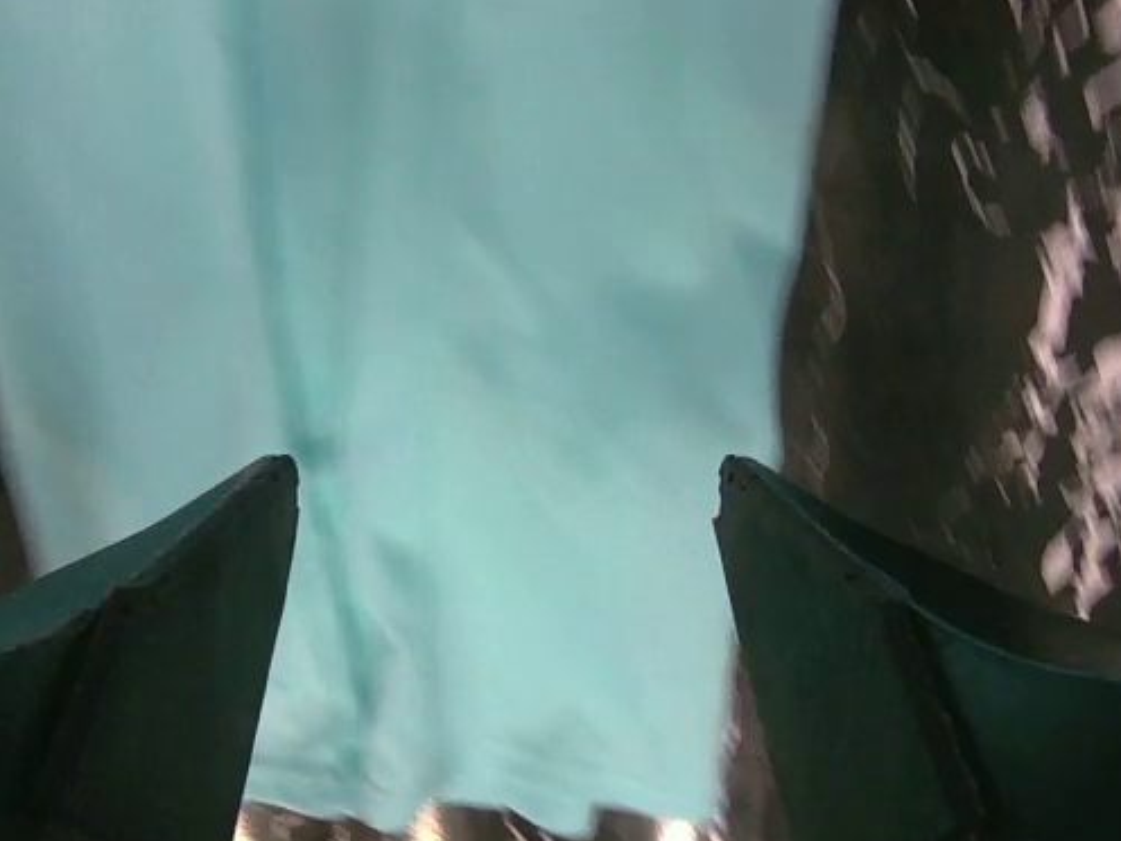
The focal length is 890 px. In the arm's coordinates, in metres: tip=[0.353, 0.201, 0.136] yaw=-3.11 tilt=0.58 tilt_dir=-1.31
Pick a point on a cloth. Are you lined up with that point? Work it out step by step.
Cloth: at (365, 145)
Spot straight below the gripper: (562, 316)
Gap right in the image ~ -0.053 m
Gap up in the image ~ 0.048 m
Image right, in the arm's axes = (cos(yaw), sin(yaw)) = (cos(-3.11), sin(-3.11)) = (-1.000, -0.032)
Image up, in the arm's axes = (-sin(yaw), cos(yaw)) = (0.032, -1.000)
Move = gap right * image right + gap up * image up = -0.053 * (-1.000, -0.032) + 0.048 * (0.032, -1.000) = (0.055, -0.046) m
Goal = tip + move = (0.353, 0.201) + (0.055, -0.046) = (0.408, 0.155) m
Length of the move = sqrt(0.055**2 + (-0.046)**2) = 0.072 m
Lined up (within 0.02 m)? 0.072 >= 0.02, so no
